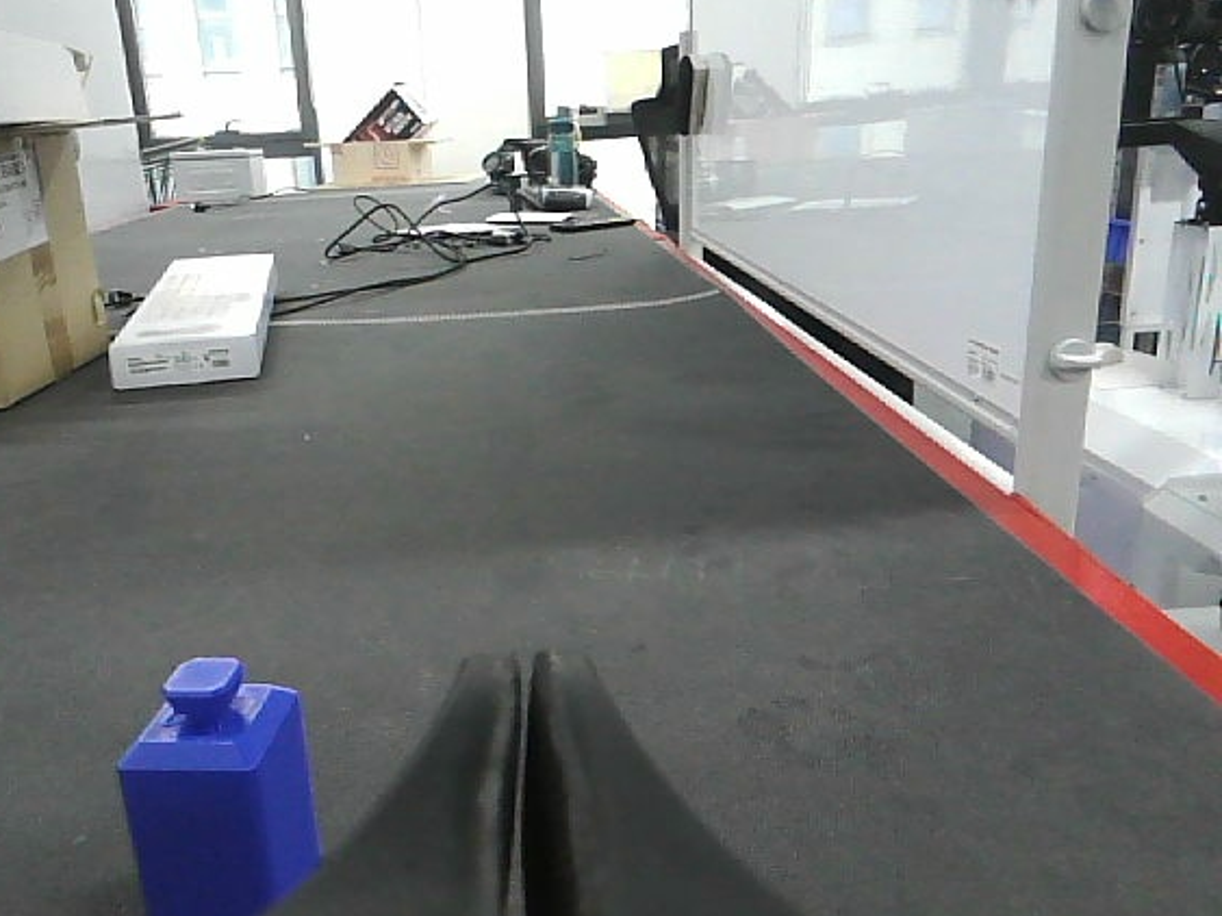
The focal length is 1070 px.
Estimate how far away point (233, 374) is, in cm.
107.2
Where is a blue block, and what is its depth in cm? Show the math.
Location: (215, 771)
Endpoints: (126, 811), (311, 787)
Span in the image = sqrt((311 - 126)**2 + (811 - 787)**2) = 187 px
Real span ~ 6.0 cm
Depth = focal length * real span / span in the image = 1070 * 6.0 / 187 = 34.3 cm
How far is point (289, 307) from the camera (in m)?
1.451
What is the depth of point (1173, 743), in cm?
43.0
